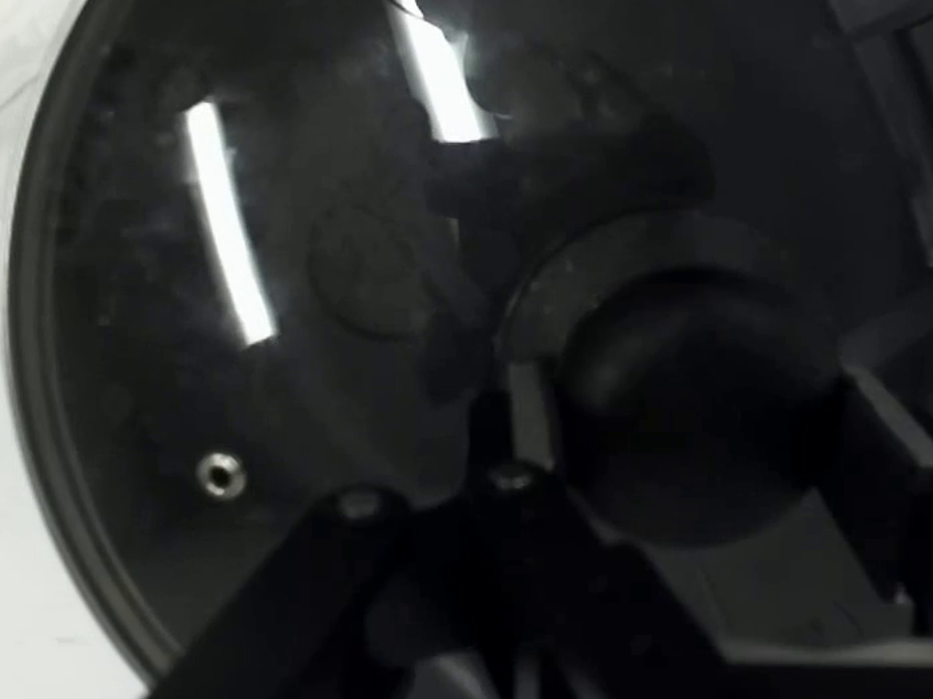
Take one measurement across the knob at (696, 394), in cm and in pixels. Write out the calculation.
Physical size ≈ 4.5 cm
Edge pixels: (696, 272), (696, 547)
Size in pixels = 547 − 272 = 275 px
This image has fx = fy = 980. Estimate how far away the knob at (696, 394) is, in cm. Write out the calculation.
Distance from the camera = focal length × physical size ÷ size in pixels = 980 × 4.5 ÷ 275 = 16.0 cm
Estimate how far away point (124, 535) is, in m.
0.214
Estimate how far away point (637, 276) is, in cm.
16.0
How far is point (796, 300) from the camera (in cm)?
15.9
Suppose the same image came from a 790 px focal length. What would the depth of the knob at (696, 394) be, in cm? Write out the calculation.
Distance from the camera = focal length × physical size ÷ size in pixels = 790 × 4.5 ÷ 275 = 12.9 cm
